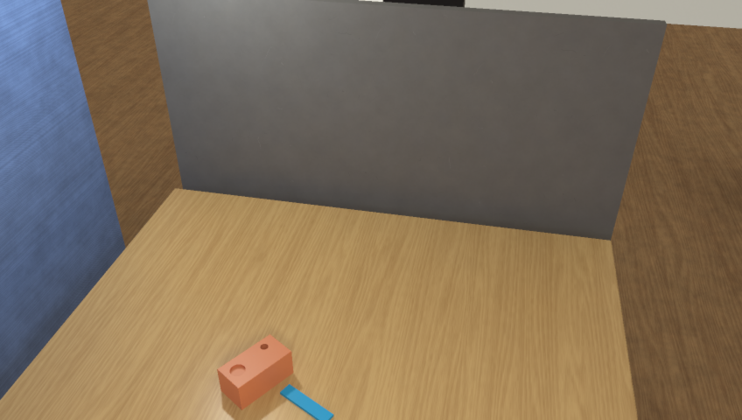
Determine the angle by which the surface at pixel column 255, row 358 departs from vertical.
90 degrees
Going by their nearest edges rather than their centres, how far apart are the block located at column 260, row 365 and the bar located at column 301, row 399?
1.5cm
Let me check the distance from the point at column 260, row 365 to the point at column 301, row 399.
7.6cm
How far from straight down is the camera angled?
55 degrees
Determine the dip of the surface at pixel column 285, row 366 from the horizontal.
90 degrees
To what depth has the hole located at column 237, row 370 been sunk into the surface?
0.5cm
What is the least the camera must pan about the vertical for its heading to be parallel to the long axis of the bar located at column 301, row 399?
51 degrees
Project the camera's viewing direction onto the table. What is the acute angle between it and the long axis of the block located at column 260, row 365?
44 degrees
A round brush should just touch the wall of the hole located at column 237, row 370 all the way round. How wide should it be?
2.2cm
